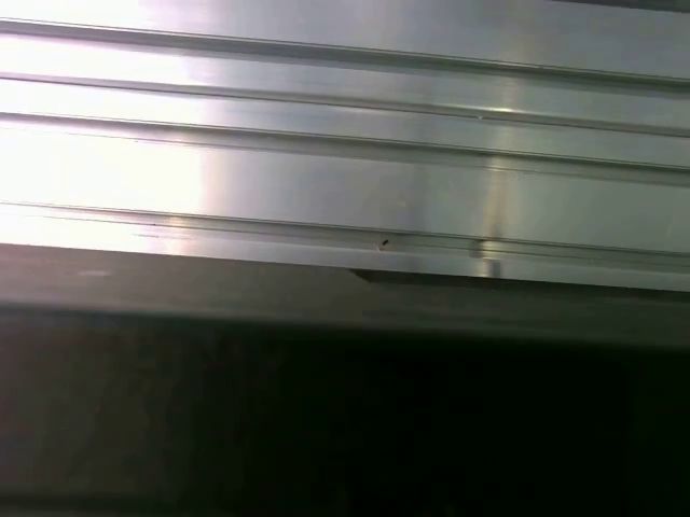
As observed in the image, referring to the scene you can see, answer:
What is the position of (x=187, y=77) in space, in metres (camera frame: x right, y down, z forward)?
(-0.068, -0.082, 0.185)

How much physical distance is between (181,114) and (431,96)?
0.111m

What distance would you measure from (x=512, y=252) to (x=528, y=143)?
50 mm

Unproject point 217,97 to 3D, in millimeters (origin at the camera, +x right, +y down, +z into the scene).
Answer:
(-56, -74, 188)

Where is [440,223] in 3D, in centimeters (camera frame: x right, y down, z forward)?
(4.6, -1.9, 20.3)

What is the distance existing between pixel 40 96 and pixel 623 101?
25.8cm

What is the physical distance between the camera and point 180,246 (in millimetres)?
198

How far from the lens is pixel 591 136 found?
19.1cm

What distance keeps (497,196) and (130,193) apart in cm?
17.2

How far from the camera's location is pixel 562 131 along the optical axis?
19.1 cm

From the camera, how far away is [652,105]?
189mm

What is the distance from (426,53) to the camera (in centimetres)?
18.7

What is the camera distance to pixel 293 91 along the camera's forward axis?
187 mm

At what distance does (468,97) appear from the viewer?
0.188m

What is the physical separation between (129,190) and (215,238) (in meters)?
0.045

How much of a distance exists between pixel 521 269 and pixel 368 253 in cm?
7.3

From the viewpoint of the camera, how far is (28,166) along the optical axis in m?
0.194

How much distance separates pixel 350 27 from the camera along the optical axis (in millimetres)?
186
